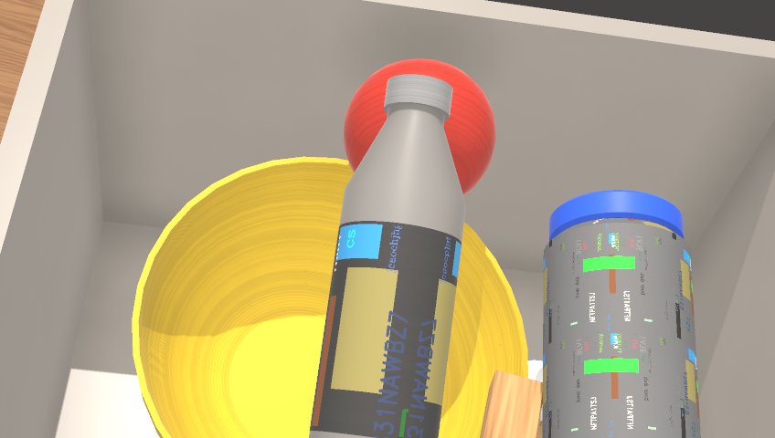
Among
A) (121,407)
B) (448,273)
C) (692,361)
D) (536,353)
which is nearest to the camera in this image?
(448,273)

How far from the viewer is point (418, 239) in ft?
1.595

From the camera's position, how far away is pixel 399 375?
474 mm

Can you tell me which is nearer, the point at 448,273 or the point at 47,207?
the point at 448,273

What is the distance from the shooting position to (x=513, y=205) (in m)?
0.716

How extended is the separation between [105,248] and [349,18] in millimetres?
241

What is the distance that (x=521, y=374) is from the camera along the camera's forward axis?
580 millimetres

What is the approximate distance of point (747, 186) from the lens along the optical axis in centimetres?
67.1

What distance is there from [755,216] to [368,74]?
0.760ft

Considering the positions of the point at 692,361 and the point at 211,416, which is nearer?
the point at 692,361

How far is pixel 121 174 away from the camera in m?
0.706

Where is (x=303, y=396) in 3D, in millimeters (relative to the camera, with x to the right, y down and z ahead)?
(-44, 94, 616)

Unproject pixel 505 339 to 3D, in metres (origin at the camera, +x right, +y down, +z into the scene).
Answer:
(0.061, 0.062, 0.598)

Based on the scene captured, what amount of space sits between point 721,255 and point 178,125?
329 mm

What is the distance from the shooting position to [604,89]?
2.071 feet

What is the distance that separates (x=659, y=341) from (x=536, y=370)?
0.124 metres

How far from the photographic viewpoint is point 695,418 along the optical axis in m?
0.522
